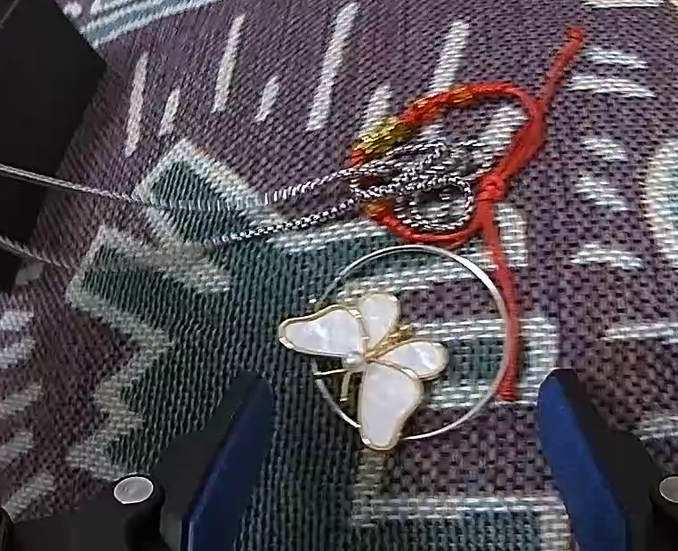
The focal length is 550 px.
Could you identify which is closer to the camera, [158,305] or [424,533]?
[424,533]

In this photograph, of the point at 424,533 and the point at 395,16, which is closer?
the point at 424,533

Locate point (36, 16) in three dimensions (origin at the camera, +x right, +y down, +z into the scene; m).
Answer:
(-0.126, -0.101, 0.180)

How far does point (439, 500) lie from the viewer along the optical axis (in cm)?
11.8

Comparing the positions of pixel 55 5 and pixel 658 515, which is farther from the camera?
pixel 55 5

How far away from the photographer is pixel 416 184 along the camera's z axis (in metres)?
0.15

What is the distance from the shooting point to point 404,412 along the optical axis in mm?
126

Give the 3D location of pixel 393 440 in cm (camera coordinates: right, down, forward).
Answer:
(1.2, 3.9, 12.5)

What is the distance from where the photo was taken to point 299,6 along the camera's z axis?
0.666 feet

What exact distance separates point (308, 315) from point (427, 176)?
5.1 centimetres

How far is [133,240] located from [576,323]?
14.1 centimetres

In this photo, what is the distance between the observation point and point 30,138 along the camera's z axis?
0.630 ft

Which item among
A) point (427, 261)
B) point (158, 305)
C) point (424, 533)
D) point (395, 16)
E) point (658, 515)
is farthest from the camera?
point (395, 16)

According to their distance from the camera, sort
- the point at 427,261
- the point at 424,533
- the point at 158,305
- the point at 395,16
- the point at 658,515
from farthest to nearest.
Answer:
the point at 395,16 → the point at 158,305 → the point at 427,261 → the point at 424,533 → the point at 658,515

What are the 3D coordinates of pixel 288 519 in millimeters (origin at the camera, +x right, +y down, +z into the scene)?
(-14, 61, 127)

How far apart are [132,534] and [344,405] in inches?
2.83

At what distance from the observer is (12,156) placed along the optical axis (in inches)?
7.25

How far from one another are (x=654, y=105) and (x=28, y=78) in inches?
8.93

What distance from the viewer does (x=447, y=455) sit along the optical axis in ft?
0.40

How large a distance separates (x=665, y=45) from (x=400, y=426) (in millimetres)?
146

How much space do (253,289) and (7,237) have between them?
11.3 centimetres

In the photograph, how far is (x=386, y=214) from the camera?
5.90 inches

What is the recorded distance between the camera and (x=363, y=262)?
0.485ft
